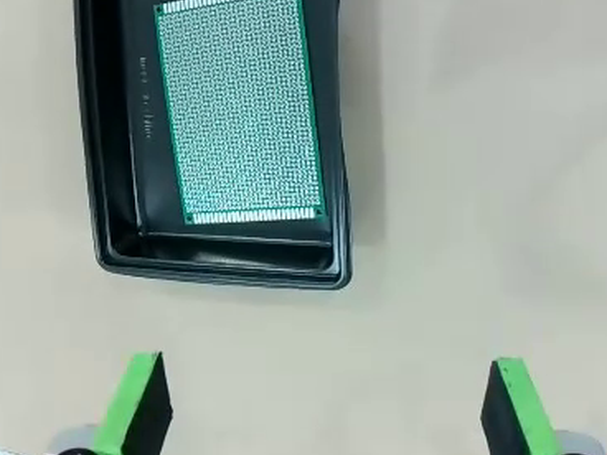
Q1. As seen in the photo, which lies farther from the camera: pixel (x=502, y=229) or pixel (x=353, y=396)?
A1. pixel (x=353, y=396)

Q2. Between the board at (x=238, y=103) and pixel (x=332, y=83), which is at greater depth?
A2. board at (x=238, y=103)

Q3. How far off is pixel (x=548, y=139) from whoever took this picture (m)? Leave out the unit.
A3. 0.260

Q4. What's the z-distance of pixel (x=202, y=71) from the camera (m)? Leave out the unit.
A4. 0.295

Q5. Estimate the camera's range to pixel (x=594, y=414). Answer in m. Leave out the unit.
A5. 0.293

